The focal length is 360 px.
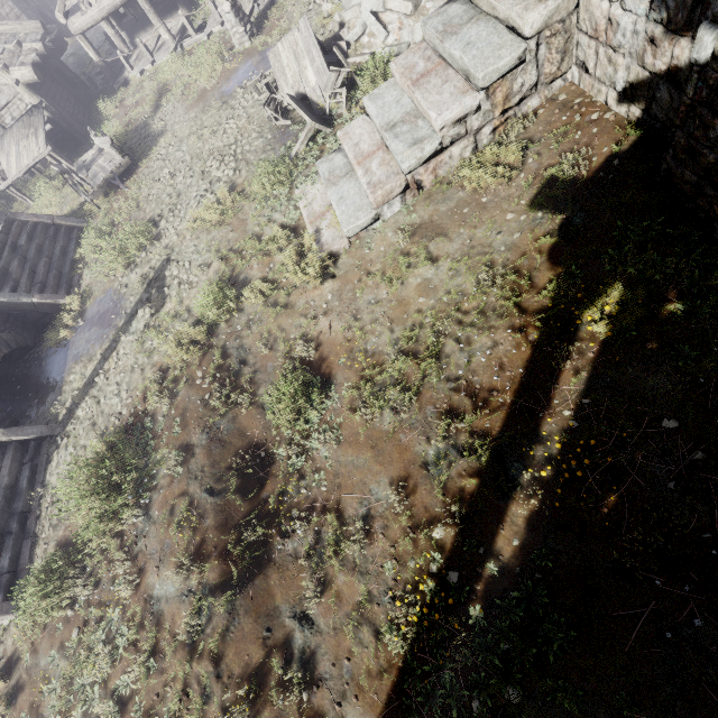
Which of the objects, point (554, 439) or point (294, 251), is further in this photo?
point (294, 251)

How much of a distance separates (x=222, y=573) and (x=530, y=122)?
878 cm

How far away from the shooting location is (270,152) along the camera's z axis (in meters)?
9.58

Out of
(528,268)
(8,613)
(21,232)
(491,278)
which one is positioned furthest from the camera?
(21,232)

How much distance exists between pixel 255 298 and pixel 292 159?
387 cm

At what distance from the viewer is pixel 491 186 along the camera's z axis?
5875mm

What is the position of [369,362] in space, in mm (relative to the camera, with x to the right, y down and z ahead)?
(187, 69, 6305)

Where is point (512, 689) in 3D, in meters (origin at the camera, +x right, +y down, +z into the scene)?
(1.58, 3.41, 3.71)

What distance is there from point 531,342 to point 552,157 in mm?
2996

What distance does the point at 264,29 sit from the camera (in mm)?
13070

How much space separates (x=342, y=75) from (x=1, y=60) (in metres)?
17.4

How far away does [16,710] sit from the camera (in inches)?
238

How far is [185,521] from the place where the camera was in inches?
241

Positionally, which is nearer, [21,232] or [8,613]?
[8,613]

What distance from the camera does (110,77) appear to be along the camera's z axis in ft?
58.1

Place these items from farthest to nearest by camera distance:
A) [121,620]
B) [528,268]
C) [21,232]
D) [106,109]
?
1. [106,109]
2. [21,232]
3. [121,620]
4. [528,268]

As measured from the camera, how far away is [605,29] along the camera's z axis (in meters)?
4.70

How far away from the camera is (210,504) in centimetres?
614

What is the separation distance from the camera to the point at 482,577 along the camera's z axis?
4.27m

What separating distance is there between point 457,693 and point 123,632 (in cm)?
518

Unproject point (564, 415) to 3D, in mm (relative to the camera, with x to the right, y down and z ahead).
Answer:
(2554, 703, 4453)

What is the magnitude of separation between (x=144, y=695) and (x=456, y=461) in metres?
5.65

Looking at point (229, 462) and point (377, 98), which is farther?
point (377, 98)
